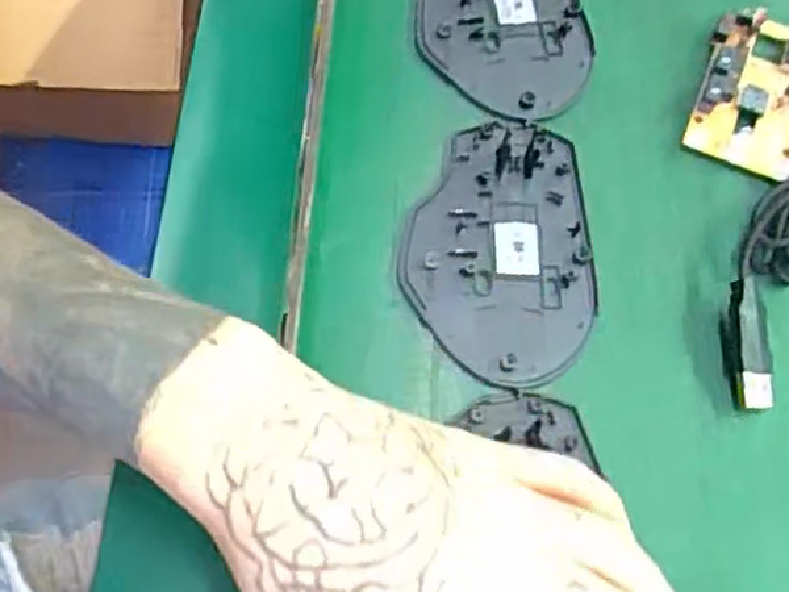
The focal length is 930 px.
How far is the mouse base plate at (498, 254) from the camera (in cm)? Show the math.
Opposite edges: (497, 121), (497, 388)
Physical size ≈ 10.4 cm
Apparent size = 388 - 121 = 267 px
Depth = focal length × physical size / apparent size = 930 × 10.4 / 267 = 36.2 cm
